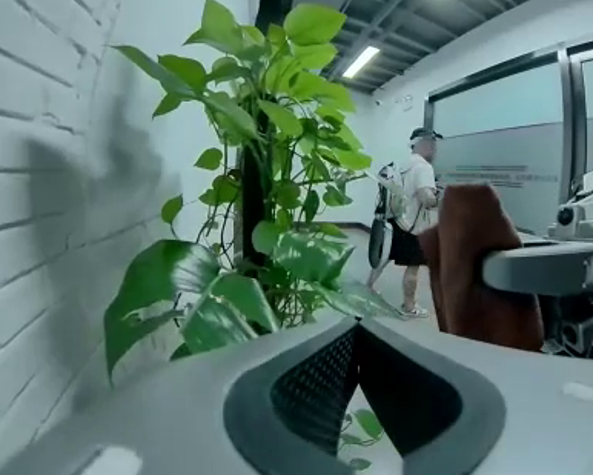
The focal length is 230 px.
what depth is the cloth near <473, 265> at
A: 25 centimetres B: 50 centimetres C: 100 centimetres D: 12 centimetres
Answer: D
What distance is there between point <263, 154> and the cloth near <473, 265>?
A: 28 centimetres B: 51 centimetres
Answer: B
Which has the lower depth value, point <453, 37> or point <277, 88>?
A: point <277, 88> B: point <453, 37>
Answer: A
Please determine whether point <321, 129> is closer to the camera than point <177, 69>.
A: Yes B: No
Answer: B
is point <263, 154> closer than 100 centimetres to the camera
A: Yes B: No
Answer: A
